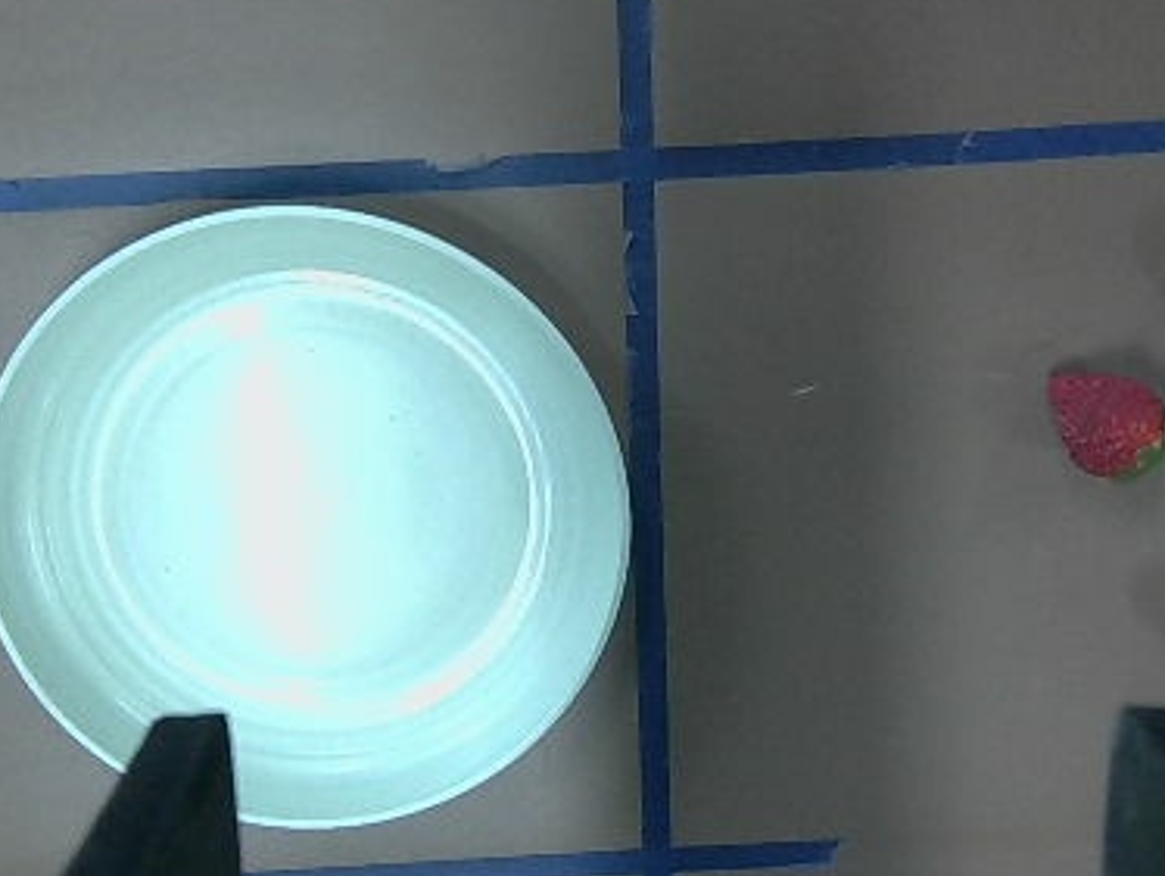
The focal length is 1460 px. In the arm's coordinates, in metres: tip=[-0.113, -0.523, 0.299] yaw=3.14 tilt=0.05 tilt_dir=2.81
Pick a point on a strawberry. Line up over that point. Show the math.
Strawberry: pixel (1110, 416)
Where the gripper would land: (579, 310)
Offset right in the image ≈ 0.159 m
Offset up in the image ≈ -0.032 m
Image right, in the arm's axes = (cos(yaw), sin(yaw)) = (cos(3.14), sin(3.14)) = (-1.000, 0.002)
Image up, in the arm's axes = (-sin(yaw), cos(yaw)) = (-0.002, -1.000)
Move = offset right * image right + offset up * image up = 0.159 * (-1.000, 0.002) + (-0.032) * (-0.002, -1.000) = (-0.159, 0.032) m
New position = tip + move = (-0.113, -0.523) + (-0.159, 0.032) = (-0.272, -0.491) m
Distance to move = sqrt((-0.159)^2 + 0.032^2) = 0.162 m
Lined up already (within 0.02 m)? 0.162 >= 0.02, so no
